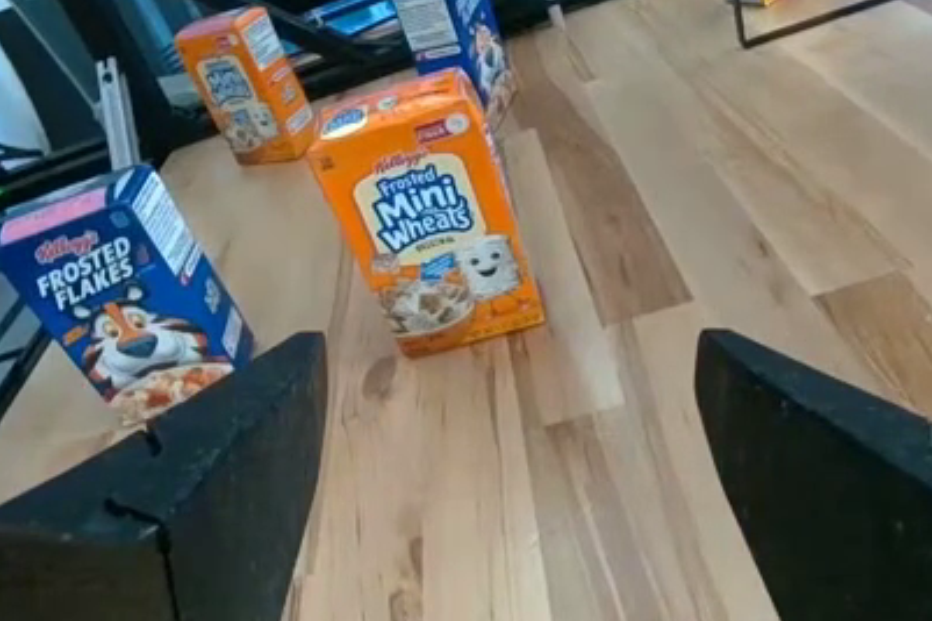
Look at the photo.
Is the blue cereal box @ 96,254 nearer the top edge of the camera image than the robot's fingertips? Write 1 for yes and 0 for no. 1.
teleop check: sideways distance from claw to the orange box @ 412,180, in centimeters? 2.7 centimeters to the left.
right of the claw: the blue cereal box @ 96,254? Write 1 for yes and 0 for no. 0
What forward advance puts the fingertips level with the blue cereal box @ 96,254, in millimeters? Approx. 229 millimeters.
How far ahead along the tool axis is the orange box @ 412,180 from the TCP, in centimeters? Something like 21.3 centimeters.
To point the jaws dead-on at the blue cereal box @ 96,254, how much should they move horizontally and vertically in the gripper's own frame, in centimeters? It's 17.6 centimeters to the left and 7.8 centimeters down in the gripper's frame.
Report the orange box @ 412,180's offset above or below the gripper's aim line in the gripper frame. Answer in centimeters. The up/down offset of the orange box @ 412,180 from the tool axis, in gripper coordinates, is 3.7 centimeters down.
